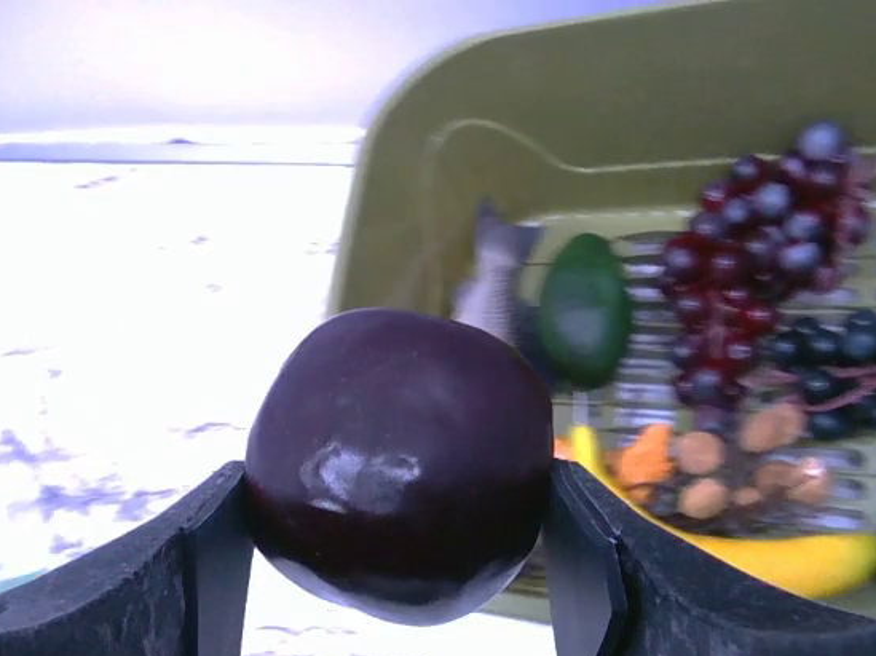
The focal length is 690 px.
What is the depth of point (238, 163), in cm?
62.3
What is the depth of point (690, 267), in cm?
36.1
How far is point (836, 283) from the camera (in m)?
0.369
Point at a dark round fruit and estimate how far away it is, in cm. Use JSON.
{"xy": [399, 439], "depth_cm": 11.7}
